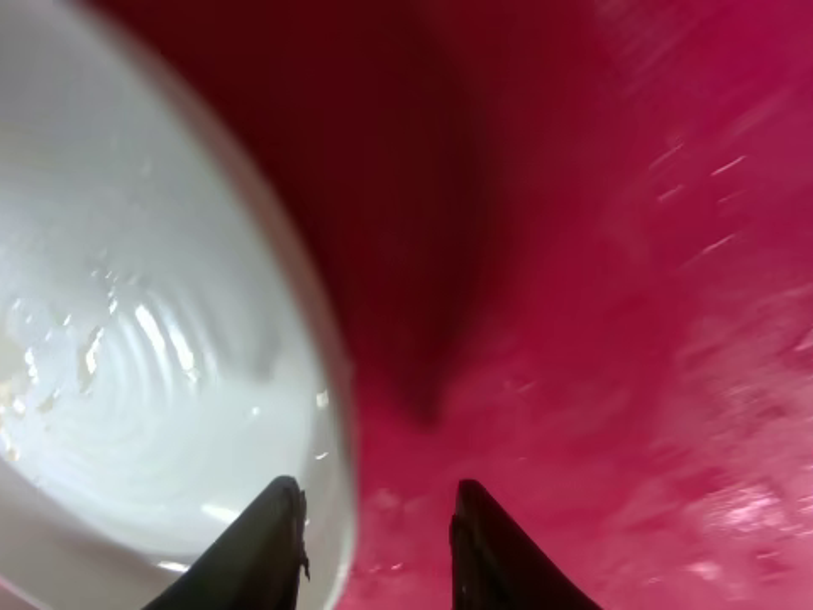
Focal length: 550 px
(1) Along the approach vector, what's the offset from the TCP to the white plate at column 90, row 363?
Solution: Around 1.9 inches forward.
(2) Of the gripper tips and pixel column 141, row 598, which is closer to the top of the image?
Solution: The gripper tips are closer to the top edge than pixel column 141, row 598.
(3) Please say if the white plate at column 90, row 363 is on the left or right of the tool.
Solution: I'd say left.
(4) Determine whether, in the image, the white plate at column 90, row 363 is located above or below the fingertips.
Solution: In the image, the white plate at column 90, row 363 is above the fingertips.
